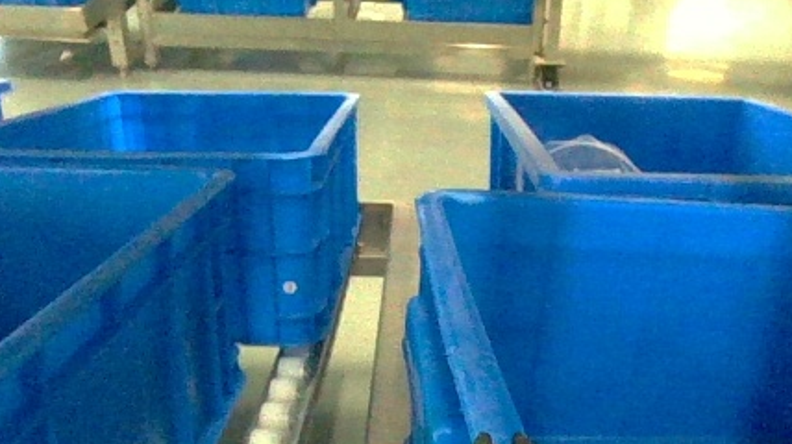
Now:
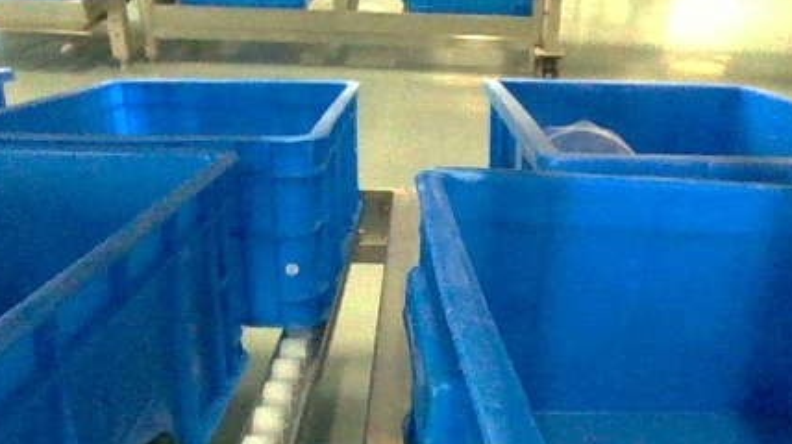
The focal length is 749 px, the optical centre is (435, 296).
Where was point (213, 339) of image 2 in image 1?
[209, 362]
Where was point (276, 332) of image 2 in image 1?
[273, 350]
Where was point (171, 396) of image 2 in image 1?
[165, 423]
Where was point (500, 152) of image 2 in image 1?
[501, 166]
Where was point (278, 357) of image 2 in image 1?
[275, 377]
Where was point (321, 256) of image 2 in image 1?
[319, 273]
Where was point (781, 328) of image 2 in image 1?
[788, 352]
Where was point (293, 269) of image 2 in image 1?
[291, 287]
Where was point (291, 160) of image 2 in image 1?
[289, 177]
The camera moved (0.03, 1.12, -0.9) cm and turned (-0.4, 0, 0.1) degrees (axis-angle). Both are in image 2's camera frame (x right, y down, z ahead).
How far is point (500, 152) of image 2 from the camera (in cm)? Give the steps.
In image 1: (501, 166)
Lens distortion: small
Without the rotation = (501, 166) rotated by (0.4, 0, -0.1) degrees = (501, 160)
Shift in y = 160 - 152 = 8 px, too small to triangulate
Depth ~ 79.6 cm
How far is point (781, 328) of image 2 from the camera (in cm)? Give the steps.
In image 1: (788, 352)
Lens distortion: small
Without the rotation = (788, 352) rotated by (0.4, 0, -0.1) degrees = (788, 346)
Shift in y = 346 - 328 = 18 px
Pixels from centre = 346 - 296 = 50 px
Depth = (focal length * move down - pixels from centre * move ahead) / shift = (749 * 1.12 - 50 * (-0.9)) / 18 = (838.88 - (-45)) / 18 = 883.88 / 18 = 49.1 cm
